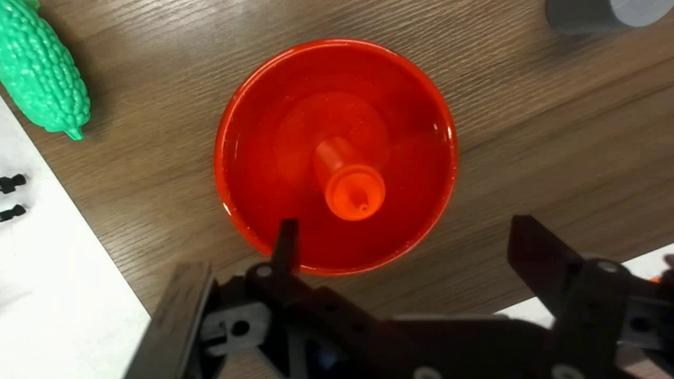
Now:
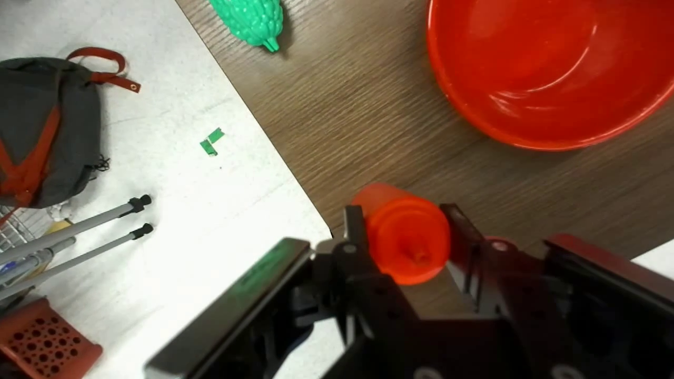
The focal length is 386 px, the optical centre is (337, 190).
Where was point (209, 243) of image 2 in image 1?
[89, 233]
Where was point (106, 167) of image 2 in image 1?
out of view
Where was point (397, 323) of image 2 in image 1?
on the gripper
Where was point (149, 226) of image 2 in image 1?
[19, 209]
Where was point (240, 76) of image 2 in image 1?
[49, 148]
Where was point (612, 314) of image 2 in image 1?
on the gripper
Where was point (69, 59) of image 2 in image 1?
out of view
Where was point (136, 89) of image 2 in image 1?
hidden
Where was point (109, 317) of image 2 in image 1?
out of view
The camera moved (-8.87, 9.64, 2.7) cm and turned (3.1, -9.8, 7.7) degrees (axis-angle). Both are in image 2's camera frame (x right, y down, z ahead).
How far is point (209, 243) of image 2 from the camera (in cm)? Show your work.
In image 1: (89, 233)
Lens distortion: small
Without the rotation = (89, 233) rotated by (-3.1, 9.8, -7.7) degrees = (180, 276)
Disparity in y = 276 - 243 = 33 px
Pixels from centre = 276 - 190 = 86 px
Depth = (focal length × move down - pixels from centre × move ahead) / disparity = (386 × 9.64 - 86 × 2.7) / 33 = (3721.04 - 232.2) / 33 = 3488.84 / 33 = 105.7 cm
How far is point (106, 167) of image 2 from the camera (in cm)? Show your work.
In image 1: out of view, so can't triangulate
Estimated depth ≈ 100.9 cm
